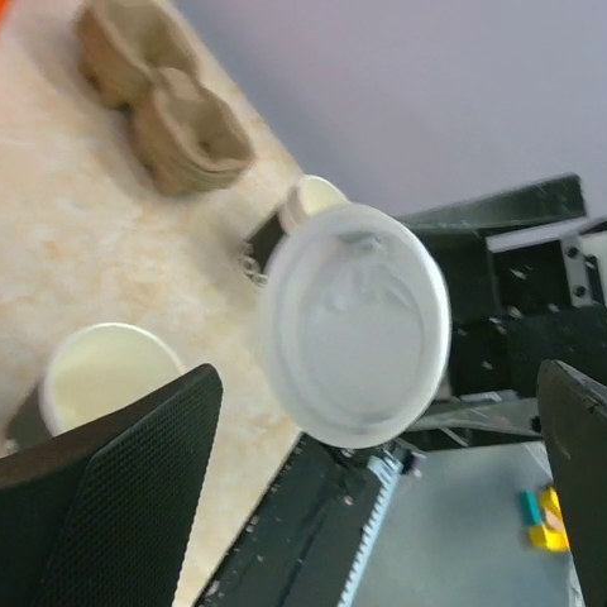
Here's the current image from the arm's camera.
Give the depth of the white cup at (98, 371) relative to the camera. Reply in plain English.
The white cup at (98, 371) sits about 346mm away.
